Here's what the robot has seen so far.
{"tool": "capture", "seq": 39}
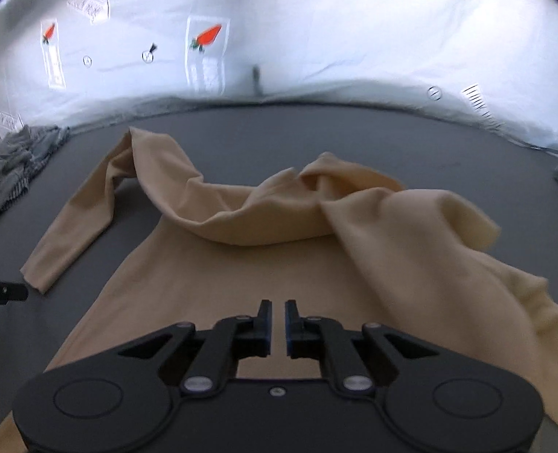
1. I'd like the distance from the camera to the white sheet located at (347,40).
Its depth is about 36.7 cm.
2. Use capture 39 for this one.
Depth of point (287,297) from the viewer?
The camera is 18.1 cm from point (287,297).
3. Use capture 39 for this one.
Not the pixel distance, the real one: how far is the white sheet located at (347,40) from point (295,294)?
I get 41.5 cm.
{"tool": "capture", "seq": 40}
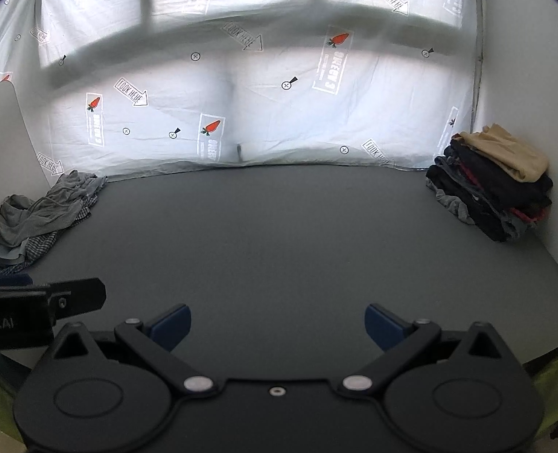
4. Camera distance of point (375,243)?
It's roughly 54.8 cm from the lens.
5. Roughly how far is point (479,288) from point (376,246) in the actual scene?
24.0 cm
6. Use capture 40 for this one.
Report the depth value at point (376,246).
Its depth is about 53.8 cm.
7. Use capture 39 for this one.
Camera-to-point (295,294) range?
I'd say 18.2 cm.
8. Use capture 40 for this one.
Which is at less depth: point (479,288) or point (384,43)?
It's point (479,288).
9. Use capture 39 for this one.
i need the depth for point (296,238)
Looks like 20.9 cm.
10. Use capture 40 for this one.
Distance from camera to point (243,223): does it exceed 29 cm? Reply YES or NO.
YES
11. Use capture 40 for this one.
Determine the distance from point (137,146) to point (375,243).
83.3 cm or so.
